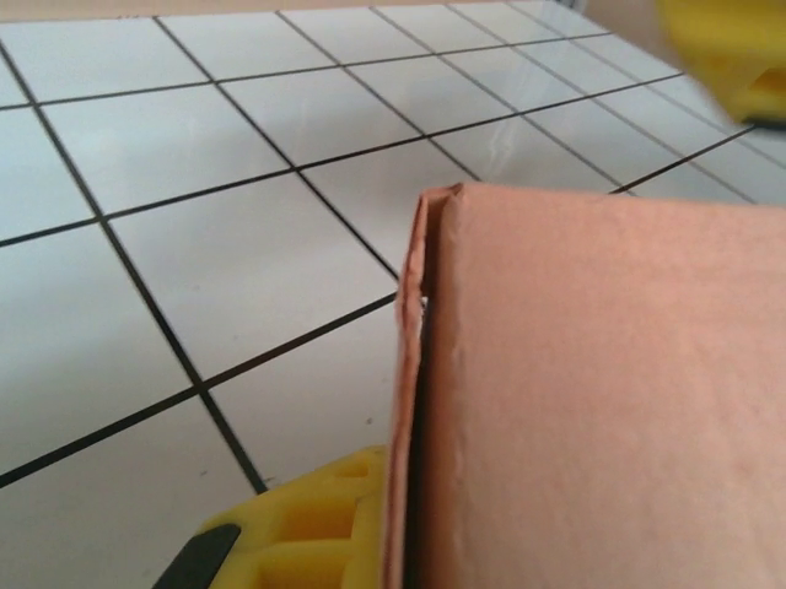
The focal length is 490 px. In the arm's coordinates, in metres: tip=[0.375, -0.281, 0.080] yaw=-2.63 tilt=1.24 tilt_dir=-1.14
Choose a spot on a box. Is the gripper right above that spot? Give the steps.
Box: at (591, 414)
Going straight down, the gripper lands at: (398, 474)
Offset right in the picture ≈ -0.001 m
Offset up in the picture ≈ -0.021 m (as if seen from straight overhead; perspective puts the point's pixel above the landing spot)
Picture right, in the arm's axes = (cos(yaw), sin(yaw)) = (cos(-2.63), sin(-2.63)) = (-0.872, -0.490)
Picture up, in the arm's axes = (-sin(yaw), cos(yaw)) = (0.490, -0.872)
Move = offset right * picture right + offset up * picture up = -0.001 * (-0.872, -0.490) + (-0.021) * (0.490, -0.872) = (-0.009, 0.019) m
New position = tip + move = (0.375, -0.281) + (-0.009, 0.019) = (0.366, -0.262) m
Distance to move = sqrt((-0.009)^2 + 0.019^2) = 0.021 m
Lined up (within 0.02 m)? 0.021 >= 0.02, so no
